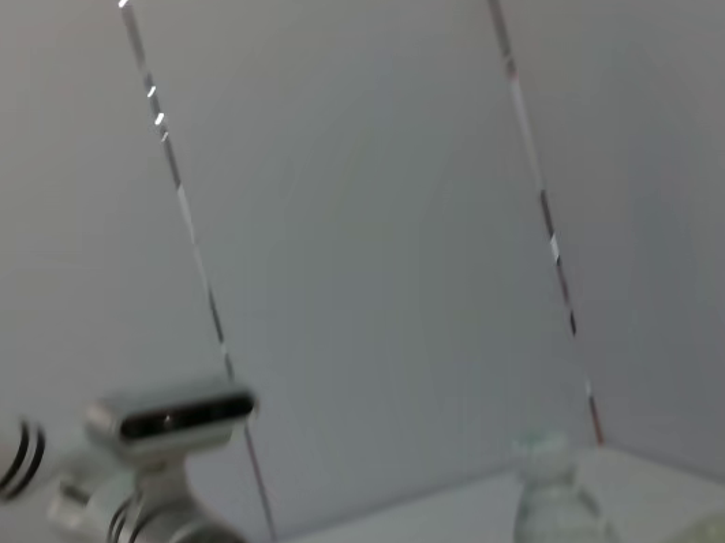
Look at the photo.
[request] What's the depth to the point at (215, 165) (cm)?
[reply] 86.8
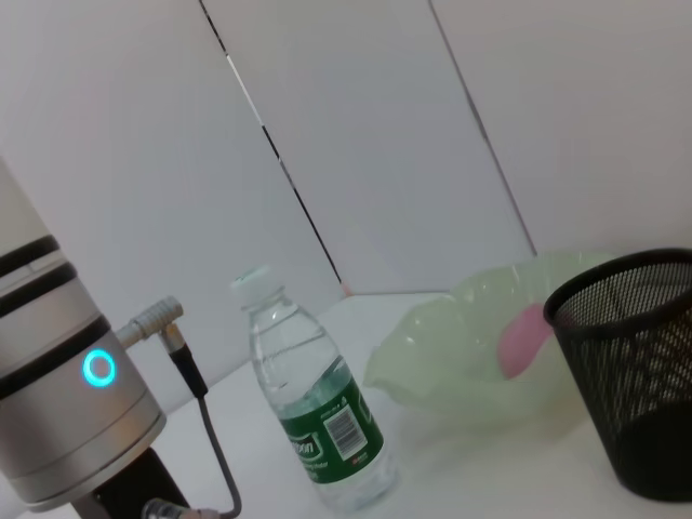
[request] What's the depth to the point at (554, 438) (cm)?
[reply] 42.7
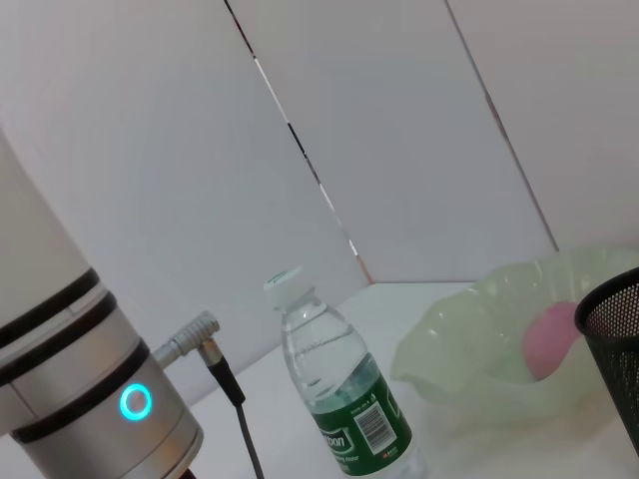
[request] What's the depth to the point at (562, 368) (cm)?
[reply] 38.4
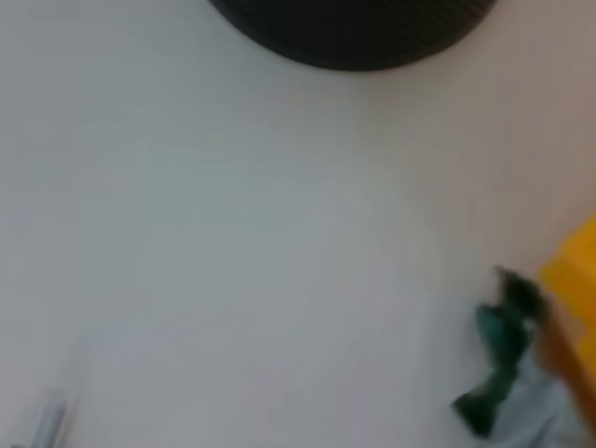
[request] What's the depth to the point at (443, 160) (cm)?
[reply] 20.8
